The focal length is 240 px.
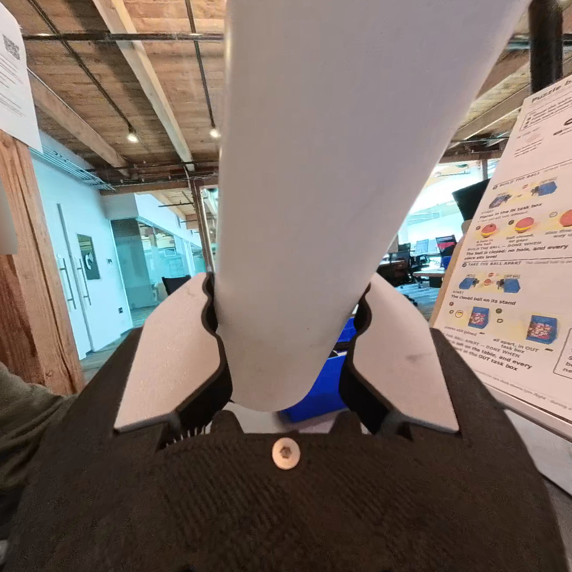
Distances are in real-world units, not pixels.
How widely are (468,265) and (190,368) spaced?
0.41 meters

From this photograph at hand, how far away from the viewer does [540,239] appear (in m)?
0.28

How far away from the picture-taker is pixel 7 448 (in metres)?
0.26

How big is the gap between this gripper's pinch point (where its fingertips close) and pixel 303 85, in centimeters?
10.1

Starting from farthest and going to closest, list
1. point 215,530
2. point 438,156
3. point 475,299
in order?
point 475,299 → point 438,156 → point 215,530

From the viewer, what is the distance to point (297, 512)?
0.138ft

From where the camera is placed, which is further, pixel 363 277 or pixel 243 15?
pixel 363 277

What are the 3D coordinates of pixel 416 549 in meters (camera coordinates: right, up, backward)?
(0.021, -0.042, -0.039)

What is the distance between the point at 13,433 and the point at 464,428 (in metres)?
0.43

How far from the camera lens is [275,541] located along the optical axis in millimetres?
39

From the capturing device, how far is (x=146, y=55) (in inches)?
99.89

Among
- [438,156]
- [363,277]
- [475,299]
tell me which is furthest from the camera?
[475,299]

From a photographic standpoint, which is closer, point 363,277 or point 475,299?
point 363,277

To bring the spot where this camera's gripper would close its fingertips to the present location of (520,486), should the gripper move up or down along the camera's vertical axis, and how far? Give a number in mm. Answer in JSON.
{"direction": "down", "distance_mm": 49}

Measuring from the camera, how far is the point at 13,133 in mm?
723

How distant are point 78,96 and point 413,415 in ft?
15.38

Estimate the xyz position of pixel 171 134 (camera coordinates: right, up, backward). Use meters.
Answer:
(-1.754, 2.320, -3.674)

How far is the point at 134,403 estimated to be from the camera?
6.3 cm

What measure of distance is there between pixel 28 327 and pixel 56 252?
12.295ft

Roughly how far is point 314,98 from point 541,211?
0.38m

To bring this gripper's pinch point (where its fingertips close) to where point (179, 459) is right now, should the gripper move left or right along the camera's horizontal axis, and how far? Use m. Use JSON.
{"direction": "left", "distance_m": 0.022}

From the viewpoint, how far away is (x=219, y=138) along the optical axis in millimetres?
4434

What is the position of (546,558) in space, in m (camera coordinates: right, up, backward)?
(0.044, -0.046, -0.040)

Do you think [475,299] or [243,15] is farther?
[475,299]

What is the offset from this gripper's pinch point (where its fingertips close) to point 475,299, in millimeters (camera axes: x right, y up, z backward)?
(253, -26, -177)

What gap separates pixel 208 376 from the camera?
0.229ft

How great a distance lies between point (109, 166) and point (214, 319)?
597.2cm
